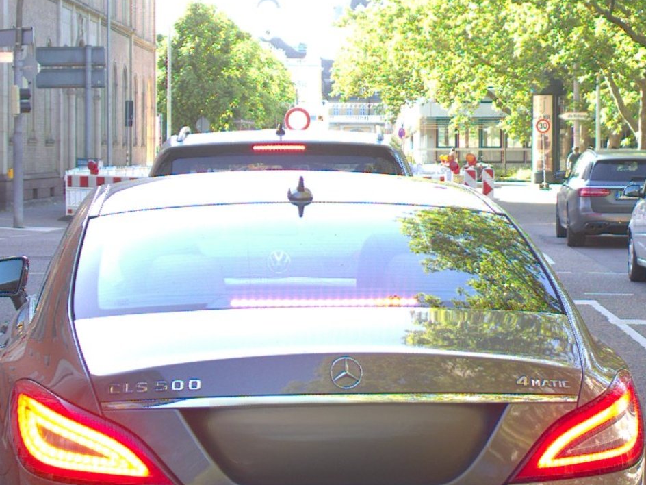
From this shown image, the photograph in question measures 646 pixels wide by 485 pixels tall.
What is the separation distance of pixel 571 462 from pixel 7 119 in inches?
2015

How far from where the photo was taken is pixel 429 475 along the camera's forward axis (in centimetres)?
582

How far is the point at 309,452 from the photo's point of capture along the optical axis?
5719 millimetres

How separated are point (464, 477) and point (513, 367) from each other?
0.30 metres

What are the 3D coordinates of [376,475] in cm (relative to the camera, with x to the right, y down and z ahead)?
(13, 57, 578)

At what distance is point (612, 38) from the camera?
232 feet

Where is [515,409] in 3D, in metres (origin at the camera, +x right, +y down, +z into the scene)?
(0.47, 0.40, 5.70)

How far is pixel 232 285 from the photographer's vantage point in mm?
6511

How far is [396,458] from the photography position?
19.0 feet

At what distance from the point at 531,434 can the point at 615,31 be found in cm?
6516

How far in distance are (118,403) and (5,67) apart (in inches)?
2016

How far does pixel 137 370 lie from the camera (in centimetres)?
577

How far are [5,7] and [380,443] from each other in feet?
169

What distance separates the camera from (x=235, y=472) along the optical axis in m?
5.67

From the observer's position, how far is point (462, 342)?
585 centimetres

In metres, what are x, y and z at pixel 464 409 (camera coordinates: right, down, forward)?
(0.35, 0.40, 5.72)

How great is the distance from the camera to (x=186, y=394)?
18.8ft
